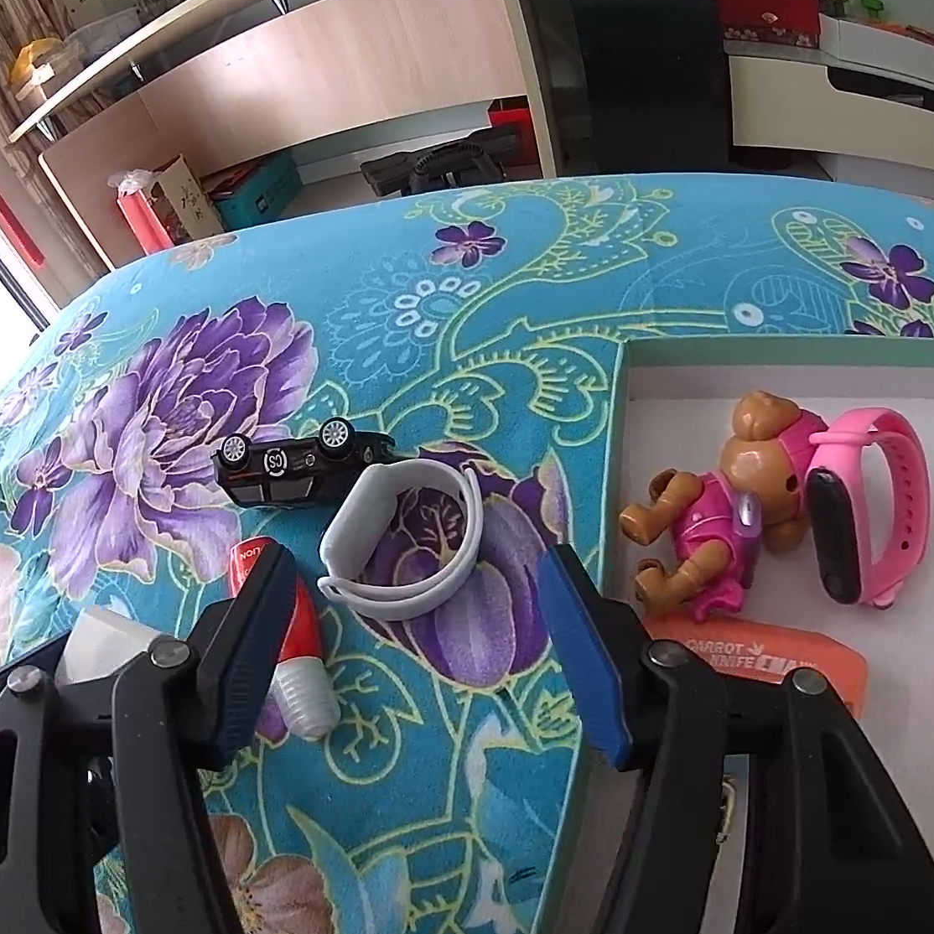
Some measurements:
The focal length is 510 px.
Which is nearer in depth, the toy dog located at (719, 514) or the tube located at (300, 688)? the toy dog
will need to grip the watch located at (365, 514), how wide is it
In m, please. 0.047 metres
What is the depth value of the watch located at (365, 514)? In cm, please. 16.8 centimetres
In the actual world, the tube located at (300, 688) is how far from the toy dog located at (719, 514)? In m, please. 0.133 metres
